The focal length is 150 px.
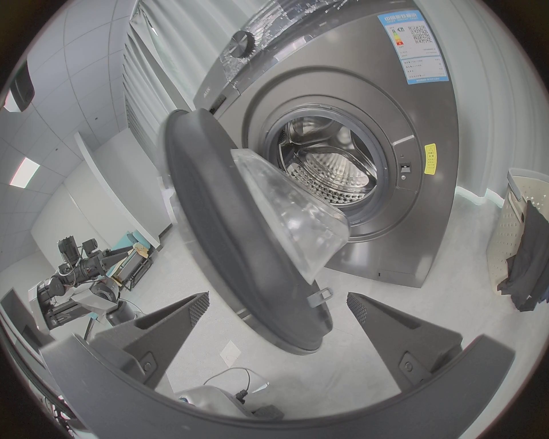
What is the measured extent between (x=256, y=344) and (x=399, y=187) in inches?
28.67

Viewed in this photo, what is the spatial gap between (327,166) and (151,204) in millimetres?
3359

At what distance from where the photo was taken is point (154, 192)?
2.59 meters

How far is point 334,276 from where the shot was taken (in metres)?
0.60

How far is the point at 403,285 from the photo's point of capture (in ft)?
1.28

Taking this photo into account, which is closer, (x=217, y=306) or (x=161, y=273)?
(x=217, y=306)

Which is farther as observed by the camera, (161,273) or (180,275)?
(161,273)

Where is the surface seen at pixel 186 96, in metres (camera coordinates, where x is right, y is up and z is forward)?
(-0.777, 1.074, 0.950)

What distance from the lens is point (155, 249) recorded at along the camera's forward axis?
89.63 inches

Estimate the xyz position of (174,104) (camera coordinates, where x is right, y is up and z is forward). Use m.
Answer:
(-0.909, 1.042, 0.974)

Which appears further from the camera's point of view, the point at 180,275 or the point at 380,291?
the point at 180,275

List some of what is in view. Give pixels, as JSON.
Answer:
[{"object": "glass bowl", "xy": [286, 217]}]

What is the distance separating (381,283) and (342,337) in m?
0.25

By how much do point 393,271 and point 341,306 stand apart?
0.780 feet

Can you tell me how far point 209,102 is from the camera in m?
0.33

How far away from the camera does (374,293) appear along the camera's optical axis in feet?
1.51

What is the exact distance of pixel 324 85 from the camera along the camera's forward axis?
0.19 metres

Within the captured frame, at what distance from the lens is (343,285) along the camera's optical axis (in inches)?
21.85
